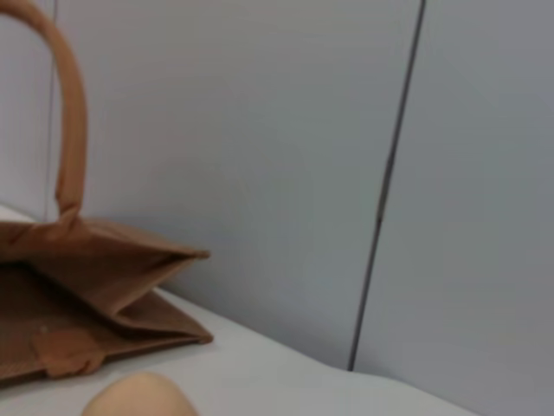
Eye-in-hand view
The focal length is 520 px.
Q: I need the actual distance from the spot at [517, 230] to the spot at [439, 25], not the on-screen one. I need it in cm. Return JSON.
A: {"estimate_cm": 15.0}
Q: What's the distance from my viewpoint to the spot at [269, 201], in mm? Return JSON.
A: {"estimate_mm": 468}
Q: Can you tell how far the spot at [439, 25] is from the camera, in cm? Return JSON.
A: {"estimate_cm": 36.5}
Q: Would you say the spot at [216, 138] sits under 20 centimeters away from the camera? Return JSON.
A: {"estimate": false}
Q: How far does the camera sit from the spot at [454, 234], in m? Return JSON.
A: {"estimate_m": 0.382}
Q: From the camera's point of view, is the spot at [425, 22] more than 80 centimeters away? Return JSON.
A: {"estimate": false}
